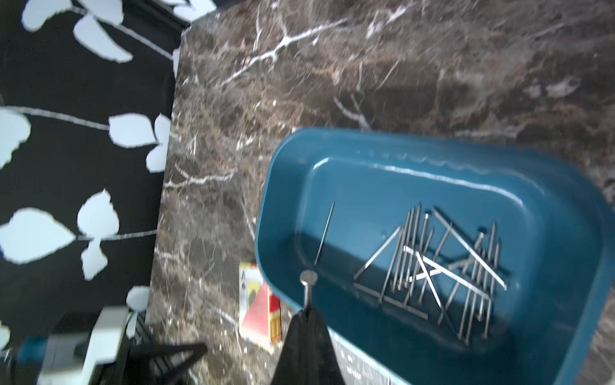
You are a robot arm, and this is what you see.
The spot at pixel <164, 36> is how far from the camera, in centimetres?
53.1 centimetres
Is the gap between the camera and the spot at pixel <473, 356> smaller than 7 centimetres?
No
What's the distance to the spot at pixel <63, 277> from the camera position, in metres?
0.476 metres
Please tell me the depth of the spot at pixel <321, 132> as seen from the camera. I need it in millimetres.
202 millimetres
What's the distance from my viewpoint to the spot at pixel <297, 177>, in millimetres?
270 millimetres
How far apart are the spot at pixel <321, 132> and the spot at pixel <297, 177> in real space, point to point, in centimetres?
7.9 centimetres
